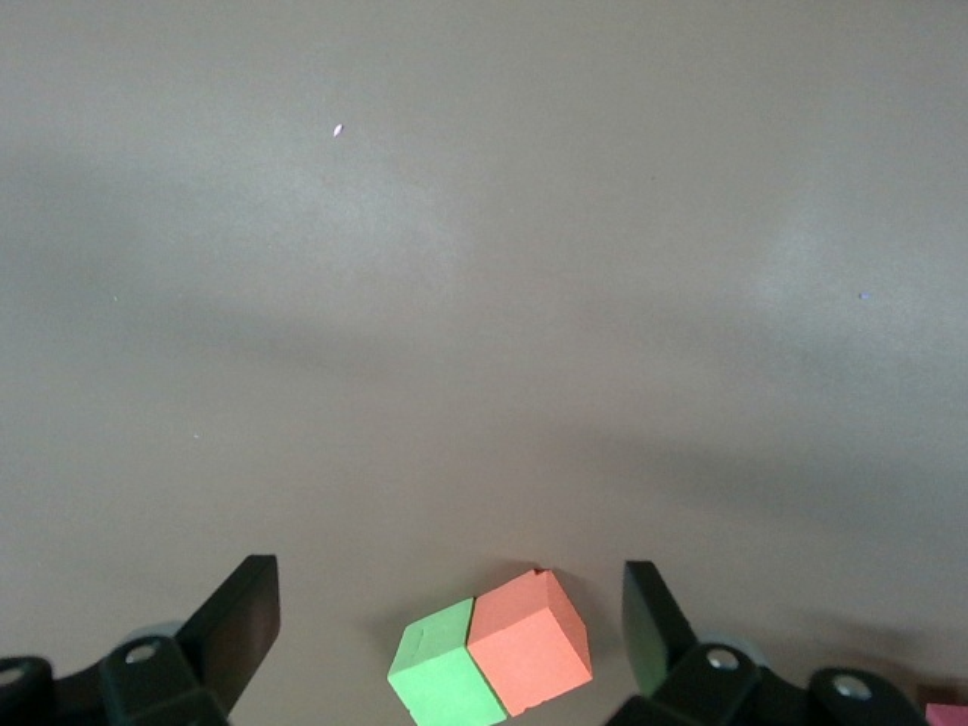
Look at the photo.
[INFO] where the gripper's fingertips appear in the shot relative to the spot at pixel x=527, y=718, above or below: above
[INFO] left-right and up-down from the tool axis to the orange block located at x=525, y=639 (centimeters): 3.4 right; 13.0 down
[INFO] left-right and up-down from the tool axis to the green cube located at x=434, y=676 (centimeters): 2.6 left; 16.1 down
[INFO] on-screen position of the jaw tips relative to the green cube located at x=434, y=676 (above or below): above
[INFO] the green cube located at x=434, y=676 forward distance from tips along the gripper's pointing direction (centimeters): 21.0
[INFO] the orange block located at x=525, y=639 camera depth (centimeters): 37.7
